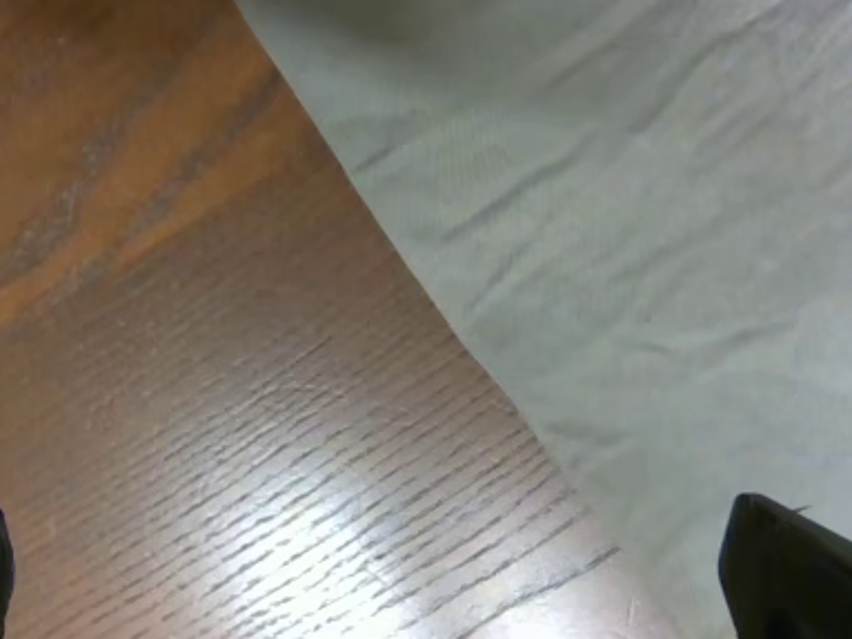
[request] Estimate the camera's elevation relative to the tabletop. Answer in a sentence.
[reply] The lens's height over the tabletop is 8.2 inches.
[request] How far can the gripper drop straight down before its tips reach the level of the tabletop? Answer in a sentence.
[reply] To bring its tips level with the tabletop, the hand must descend 4.8 inches.
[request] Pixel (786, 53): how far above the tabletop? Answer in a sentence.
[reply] Measured up from the tabletop, pixel (786, 53) is at 0.7 inches.
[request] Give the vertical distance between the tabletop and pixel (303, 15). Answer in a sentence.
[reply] Measured up from the tabletop, pixel (303, 15) is at 0.0 inches.
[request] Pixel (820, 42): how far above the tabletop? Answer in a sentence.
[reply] Pixel (820, 42) is 0.7 inches above the tabletop.
